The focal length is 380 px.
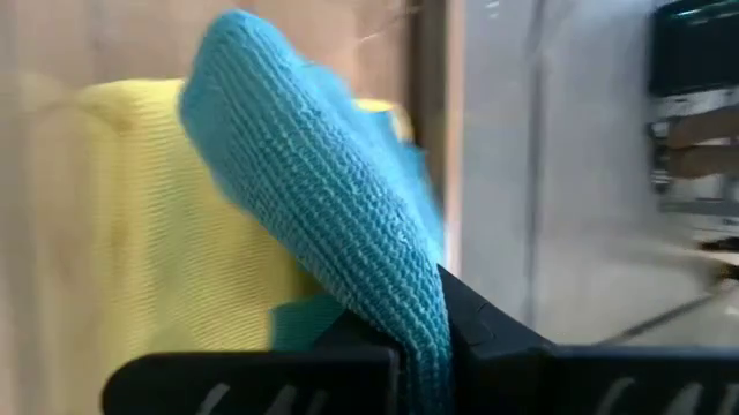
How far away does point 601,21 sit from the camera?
71.56 inches

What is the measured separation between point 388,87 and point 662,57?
2.501 meters

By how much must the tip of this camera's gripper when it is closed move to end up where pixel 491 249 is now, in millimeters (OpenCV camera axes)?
(476, 154, 1451)

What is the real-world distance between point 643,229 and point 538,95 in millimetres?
1338

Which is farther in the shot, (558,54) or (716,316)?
(716,316)

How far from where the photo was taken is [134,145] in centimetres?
12.1

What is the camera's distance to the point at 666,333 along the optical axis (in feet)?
8.579

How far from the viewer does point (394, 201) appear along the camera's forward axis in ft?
0.246

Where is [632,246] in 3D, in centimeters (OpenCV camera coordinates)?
(156.1, 23.0, 224.6)

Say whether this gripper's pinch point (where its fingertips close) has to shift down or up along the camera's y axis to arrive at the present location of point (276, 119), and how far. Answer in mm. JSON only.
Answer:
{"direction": "up", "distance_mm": 36}

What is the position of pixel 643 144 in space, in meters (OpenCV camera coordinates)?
(1.592, -0.377, 2.191)

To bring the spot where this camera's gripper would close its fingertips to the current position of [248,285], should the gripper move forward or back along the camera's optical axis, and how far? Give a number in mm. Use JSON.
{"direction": "forward", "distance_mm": 44}

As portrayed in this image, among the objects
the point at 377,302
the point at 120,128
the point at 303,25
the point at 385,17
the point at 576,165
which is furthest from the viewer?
the point at 576,165

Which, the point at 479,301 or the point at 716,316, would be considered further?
the point at 716,316

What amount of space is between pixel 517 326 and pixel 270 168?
0.055 meters

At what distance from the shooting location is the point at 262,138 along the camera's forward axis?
0.247 ft

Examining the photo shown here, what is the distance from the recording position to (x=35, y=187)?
14.0 cm

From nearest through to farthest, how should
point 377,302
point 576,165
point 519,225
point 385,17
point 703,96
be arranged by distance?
point 377,302 → point 385,17 → point 519,225 → point 576,165 → point 703,96

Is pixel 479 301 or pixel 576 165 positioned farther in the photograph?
pixel 576 165

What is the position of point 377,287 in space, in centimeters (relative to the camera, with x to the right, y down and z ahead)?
(0.0, 1.5, 7.0)

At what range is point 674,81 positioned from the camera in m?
1.982

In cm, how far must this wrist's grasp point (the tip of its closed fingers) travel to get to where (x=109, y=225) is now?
10.1

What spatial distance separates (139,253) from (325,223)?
3.60 inches

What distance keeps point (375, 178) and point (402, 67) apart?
16.4cm

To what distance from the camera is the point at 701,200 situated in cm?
232.8

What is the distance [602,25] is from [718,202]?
1.377 meters

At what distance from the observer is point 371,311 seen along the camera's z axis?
72 millimetres
